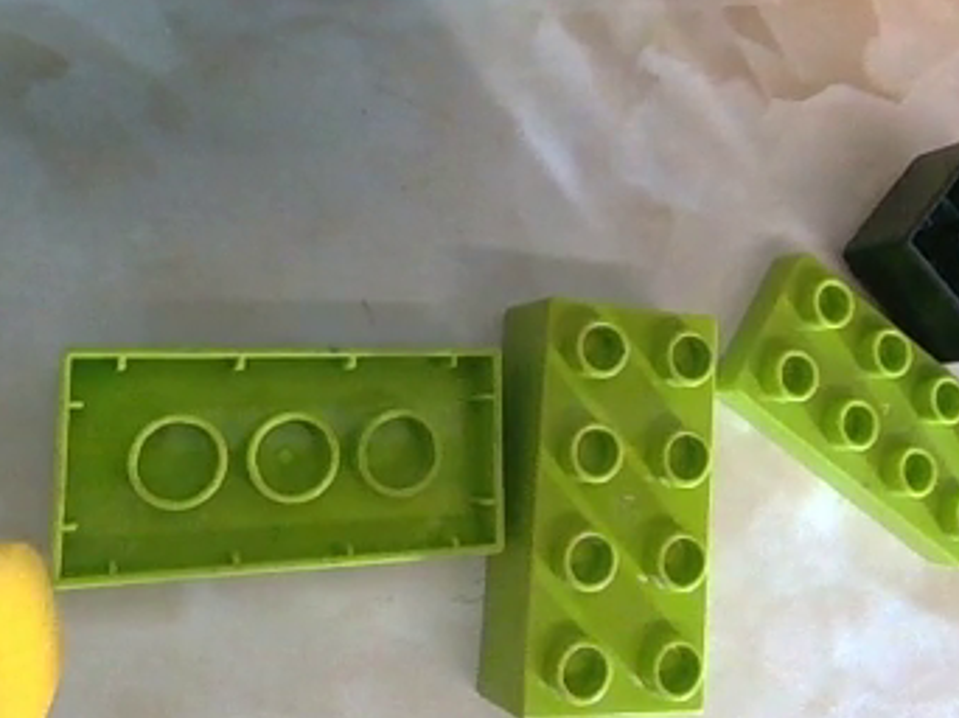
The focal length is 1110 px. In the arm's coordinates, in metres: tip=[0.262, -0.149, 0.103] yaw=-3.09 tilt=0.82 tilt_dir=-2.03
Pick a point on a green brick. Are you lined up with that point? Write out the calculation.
Green brick: pixel (206, 461)
Where the gripper would land, going straight down: (353, 547)
Offset right in the image: about -0.021 m
Offset up in the image: about 0.012 m
Image right, in the arm's axes = (cos(yaw), sin(yaw)) = (cos(-3.09), sin(-3.09)) = (-0.999, -0.052)
Image up, in the arm's axes = (-sin(yaw), cos(yaw)) = (0.052, -0.999)
Move = offset right * image right + offset up * image up = -0.021 * (-0.999, -0.052) + 0.012 * (0.052, -0.999) = (0.022, -0.011) m
Goal = tip + move = (0.262, -0.149) + (0.022, -0.011) = (0.284, -0.160) m
Length of the move = sqrt(0.022^2 + (-0.011)^2) = 0.025 m
Lined up (within 0.02 m)? 0.025 >= 0.02, so no
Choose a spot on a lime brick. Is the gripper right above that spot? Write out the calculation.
Lime brick: pixel (598, 581)
Where the gripper would land, going straight down: (353, 547)
Offset right in the image: about 0.035 m
Offset up in the image: about -0.005 m
Image right, in the arm's axes = (cos(yaw), sin(yaw)) = (cos(-3.09), sin(-3.09)) = (-0.999, -0.052)
Image up, in the arm's axes = (-sin(yaw), cos(yaw)) = (0.052, -0.999)
Move = offset right * image right + offset up * image up = 0.035 * (-0.999, -0.052) + (-0.005) * (0.052, -0.999) = (-0.035, 0.003) m
Goal = tip + move = (0.262, -0.149) + (-0.035, 0.003) = (0.227, -0.146) m
Length of the move = sqrt((-0.035)^2 + 0.003^2) = 0.035 m
Lined up (within 0.02 m)? 0.035 >= 0.02, so no
